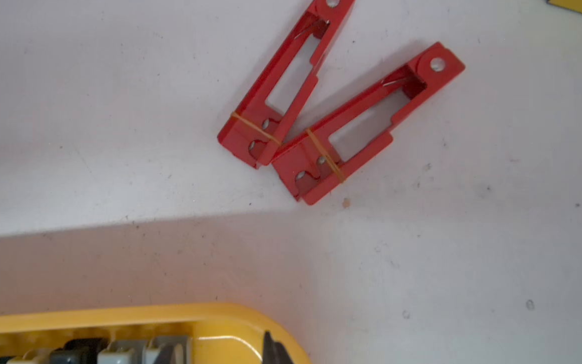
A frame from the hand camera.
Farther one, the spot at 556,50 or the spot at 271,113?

Of the spot at 556,50 and the spot at 271,113, the more distant from the viewpoint is the spot at 556,50.

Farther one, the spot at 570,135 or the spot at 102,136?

Of the spot at 570,135 and the spot at 102,136, the more distant from the viewpoint is the spot at 570,135.

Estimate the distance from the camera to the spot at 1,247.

In camera coordinates, the spot at 1,247 has a depth of 22.5 centimeters.

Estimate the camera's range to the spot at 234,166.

From where the picture was taken, the spot at 234,166 is about 26.1 centimeters away.

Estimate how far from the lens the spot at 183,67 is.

From where the picture was taken, the spot at 183,67 is about 27.4 centimeters away.

